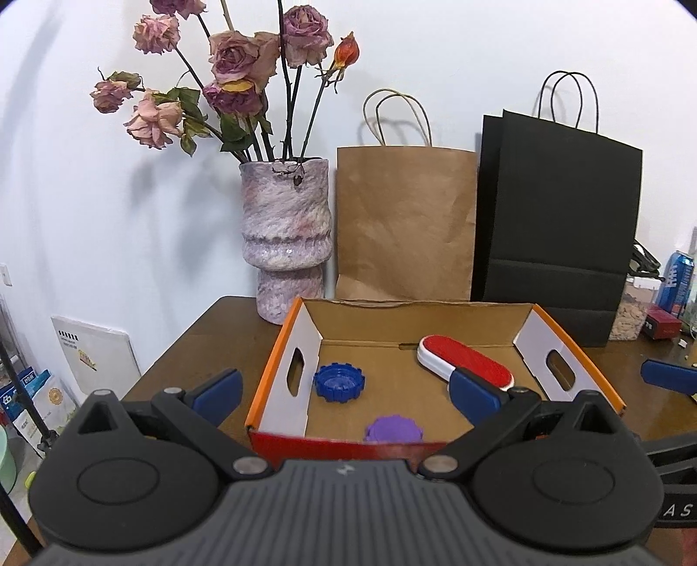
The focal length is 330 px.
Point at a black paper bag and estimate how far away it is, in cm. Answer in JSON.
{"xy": [557, 189], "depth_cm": 35.2}
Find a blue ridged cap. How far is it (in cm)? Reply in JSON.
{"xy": [337, 382], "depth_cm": 33.5}
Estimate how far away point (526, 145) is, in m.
0.341
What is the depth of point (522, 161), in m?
0.349
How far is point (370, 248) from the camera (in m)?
0.471
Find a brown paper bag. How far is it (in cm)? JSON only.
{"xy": [405, 203], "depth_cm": 43.6}
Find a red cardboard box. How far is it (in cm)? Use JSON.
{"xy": [291, 421], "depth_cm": 27.1}
